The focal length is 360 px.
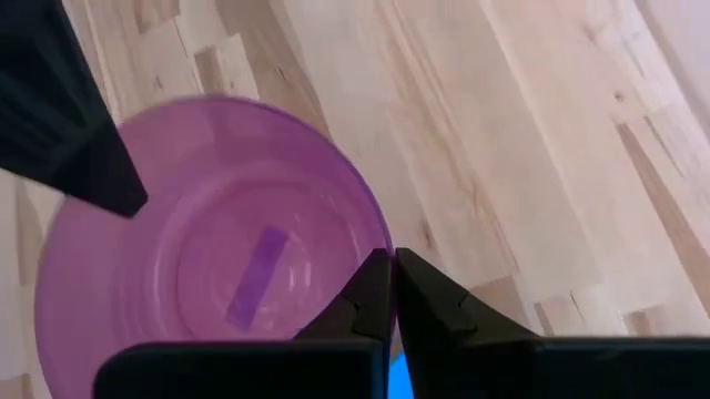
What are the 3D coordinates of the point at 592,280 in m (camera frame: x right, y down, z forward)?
(0.148, 0.051, 0.230)

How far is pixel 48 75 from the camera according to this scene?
10.2 centimetres

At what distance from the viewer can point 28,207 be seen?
32.0 centimetres

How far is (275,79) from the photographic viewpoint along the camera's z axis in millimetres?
286

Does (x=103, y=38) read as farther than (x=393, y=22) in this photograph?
Yes

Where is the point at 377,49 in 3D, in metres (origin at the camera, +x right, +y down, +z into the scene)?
(0.012, -0.115, 0.272)

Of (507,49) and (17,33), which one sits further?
(507,49)

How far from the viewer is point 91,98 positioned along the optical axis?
0.11 m

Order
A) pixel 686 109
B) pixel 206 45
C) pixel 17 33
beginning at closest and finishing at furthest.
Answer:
pixel 17 33 < pixel 686 109 < pixel 206 45

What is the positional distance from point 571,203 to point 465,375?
222mm

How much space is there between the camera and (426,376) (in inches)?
2.83

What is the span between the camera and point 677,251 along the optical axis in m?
0.22

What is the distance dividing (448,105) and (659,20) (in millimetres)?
146

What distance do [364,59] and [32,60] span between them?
8.26 inches

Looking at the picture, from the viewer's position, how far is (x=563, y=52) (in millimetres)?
246

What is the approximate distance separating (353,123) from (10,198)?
32.3 cm

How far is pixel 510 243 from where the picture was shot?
241mm

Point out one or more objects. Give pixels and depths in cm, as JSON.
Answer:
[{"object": "table", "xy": [521, 145], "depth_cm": 24.6}]
